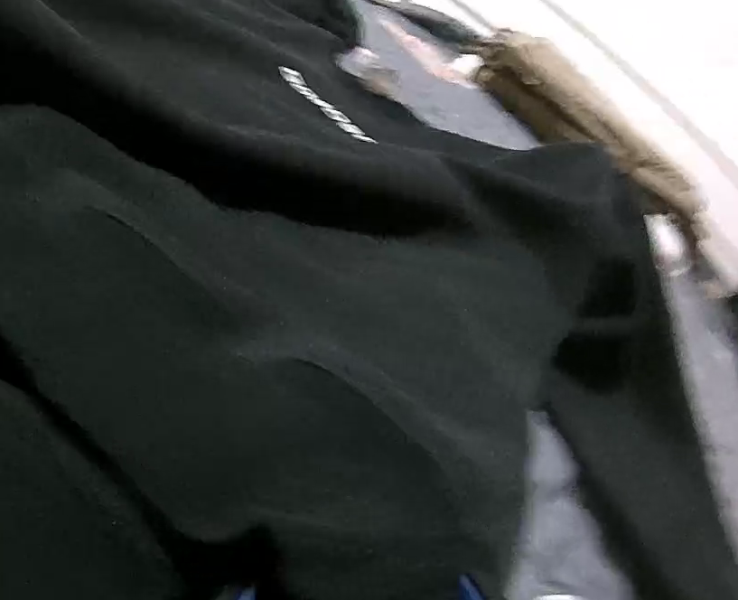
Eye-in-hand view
pixel 254,66 depth:
485 mm
pixel 448,33 distance to camera:
1650 mm
estimated 3D distance, pixel 177,73 to pixel 254,66:
118 mm
viewer distance to pixel 613,128:
1416 mm
pixel 586,387 depth from viewpoint:
437 mm
depth reading for pixel 177,73:
378 mm
pixel 519,169 observed depth:
502 mm
estimated depth of pixel 648,239:
468 mm
